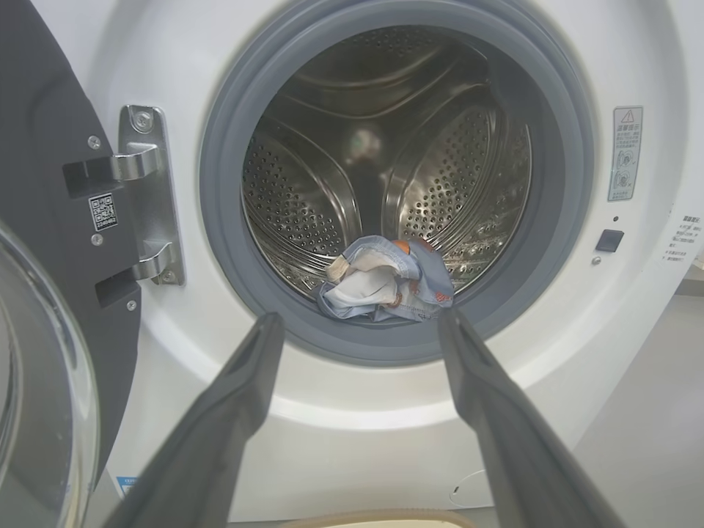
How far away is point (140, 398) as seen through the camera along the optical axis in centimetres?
31.5

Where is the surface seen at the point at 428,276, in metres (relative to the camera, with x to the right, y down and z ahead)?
(0.079, 0.014, 0.373)

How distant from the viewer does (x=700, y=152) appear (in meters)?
0.257

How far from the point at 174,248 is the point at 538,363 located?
35.8 cm

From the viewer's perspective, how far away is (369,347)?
1.138 ft

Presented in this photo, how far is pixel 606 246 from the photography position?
312 millimetres

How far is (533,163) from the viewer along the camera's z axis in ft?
1.044

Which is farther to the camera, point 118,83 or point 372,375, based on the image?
point 372,375

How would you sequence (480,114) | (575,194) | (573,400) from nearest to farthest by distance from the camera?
(575,194) → (573,400) → (480,114)

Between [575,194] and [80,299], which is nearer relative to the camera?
[80,299]

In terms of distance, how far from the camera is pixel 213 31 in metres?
0.205

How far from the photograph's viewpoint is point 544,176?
0.308 m

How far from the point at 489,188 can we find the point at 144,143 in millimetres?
504

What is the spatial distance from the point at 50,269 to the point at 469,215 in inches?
21.88

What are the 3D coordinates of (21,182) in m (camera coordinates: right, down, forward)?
(-0.148, -0.036, 0.160)

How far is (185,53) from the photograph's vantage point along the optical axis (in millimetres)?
209

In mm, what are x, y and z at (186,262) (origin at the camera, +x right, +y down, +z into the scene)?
(-125, 0, 276)

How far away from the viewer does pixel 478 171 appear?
0.585 m

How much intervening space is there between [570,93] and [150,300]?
35.1 centimetres

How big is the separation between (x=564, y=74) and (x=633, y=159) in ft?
0.331

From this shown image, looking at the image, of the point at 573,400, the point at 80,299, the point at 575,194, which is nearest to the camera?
the point at 80,299

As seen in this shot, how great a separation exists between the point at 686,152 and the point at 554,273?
0.138 m

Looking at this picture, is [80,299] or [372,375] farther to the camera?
[372,375]
